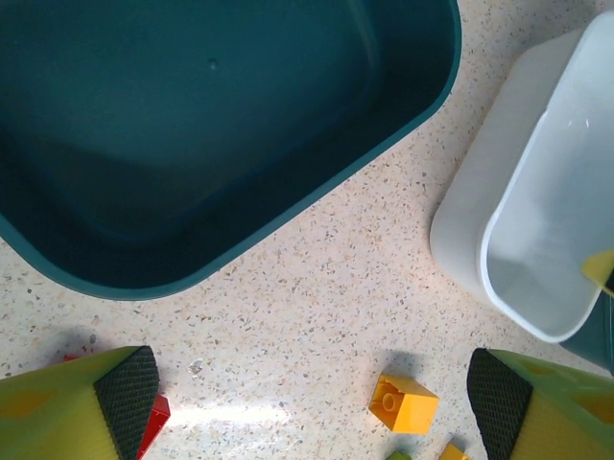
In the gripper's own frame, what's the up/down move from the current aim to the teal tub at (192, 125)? up 2.9 cm
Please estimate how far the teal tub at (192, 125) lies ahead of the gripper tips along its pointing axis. 14.9 cm
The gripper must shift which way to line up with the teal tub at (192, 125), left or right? left
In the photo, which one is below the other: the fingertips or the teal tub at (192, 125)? the fingertips
